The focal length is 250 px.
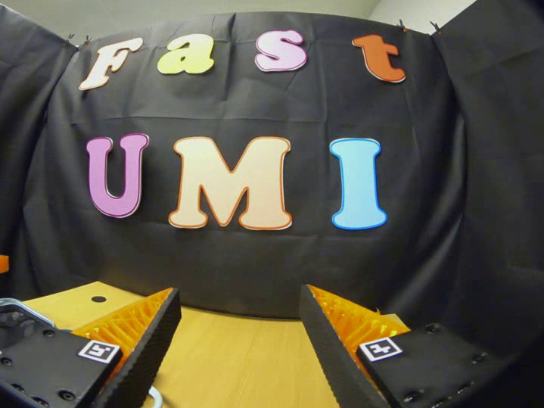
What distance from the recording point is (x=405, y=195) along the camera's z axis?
2.370ft

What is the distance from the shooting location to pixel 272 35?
769mm

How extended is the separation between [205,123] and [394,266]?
0.833 meters

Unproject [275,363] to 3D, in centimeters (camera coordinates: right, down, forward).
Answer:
(2.3, 44.5, 47.9)

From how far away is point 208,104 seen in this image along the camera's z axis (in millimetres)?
753

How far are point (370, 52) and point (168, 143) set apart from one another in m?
0.890

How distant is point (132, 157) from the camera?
70.6 cm

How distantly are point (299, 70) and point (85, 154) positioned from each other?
0.905 meters

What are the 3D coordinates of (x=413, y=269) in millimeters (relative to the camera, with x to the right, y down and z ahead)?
(512, 272, 747)

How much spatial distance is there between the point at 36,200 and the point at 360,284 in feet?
4.482

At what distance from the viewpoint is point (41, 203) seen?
721 mm

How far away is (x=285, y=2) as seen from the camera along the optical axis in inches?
64.27

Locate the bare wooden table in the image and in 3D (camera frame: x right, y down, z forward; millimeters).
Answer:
(243,359), at (-54, 438, 485)

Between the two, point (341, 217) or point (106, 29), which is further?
point (106, 29)

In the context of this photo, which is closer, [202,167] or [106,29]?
[202,167]

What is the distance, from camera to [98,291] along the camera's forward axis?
2.214 ft

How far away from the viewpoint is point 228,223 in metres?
0.731
